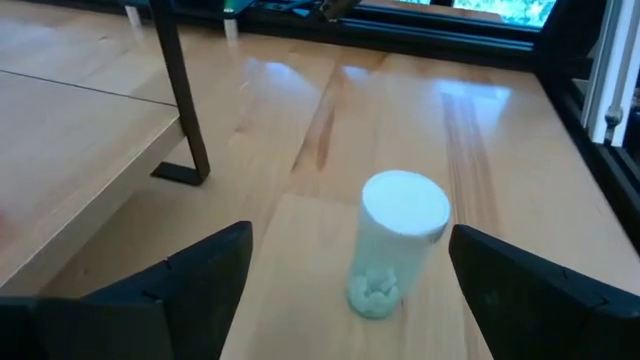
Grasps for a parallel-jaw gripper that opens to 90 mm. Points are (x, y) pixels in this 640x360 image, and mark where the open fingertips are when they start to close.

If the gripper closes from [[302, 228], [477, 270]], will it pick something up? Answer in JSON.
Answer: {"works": true}

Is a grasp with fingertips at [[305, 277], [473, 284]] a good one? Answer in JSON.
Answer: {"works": true}

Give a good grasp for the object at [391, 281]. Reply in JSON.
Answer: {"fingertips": [[324, 230], [453, 282]]}

